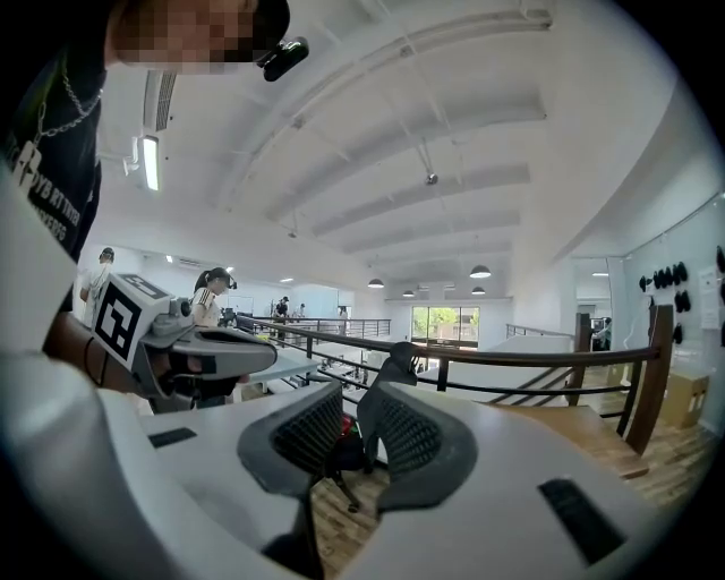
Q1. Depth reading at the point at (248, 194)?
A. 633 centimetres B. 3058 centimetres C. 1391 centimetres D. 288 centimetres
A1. D

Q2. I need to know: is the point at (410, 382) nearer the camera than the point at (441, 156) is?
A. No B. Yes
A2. B

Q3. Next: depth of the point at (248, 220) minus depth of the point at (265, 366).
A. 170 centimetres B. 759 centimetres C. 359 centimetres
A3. C

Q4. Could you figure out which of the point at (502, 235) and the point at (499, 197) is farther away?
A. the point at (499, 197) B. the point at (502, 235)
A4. B

